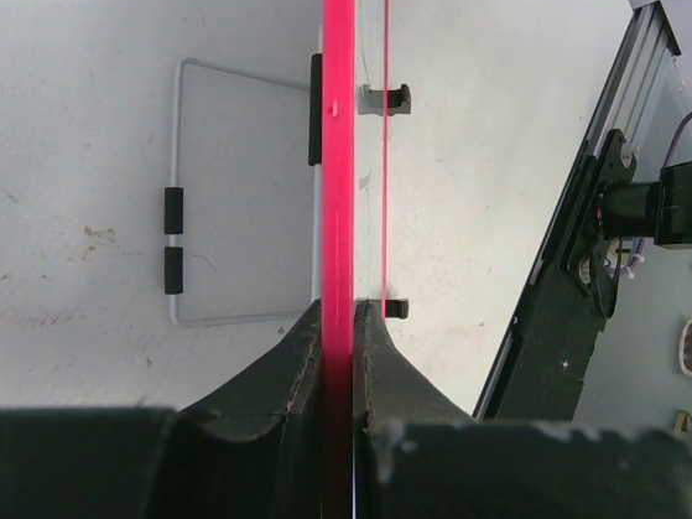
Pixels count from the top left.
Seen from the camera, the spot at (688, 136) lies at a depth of 0.78 meters.
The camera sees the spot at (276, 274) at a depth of 0.35 meters.
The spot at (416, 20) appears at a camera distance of 0.42 meters.
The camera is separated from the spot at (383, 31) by 0.40 meters.
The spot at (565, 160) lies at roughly 0.57 meters from the camera.
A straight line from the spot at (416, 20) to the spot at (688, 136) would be 0.58 meters long.
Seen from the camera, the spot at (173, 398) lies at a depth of 0.31 meters.
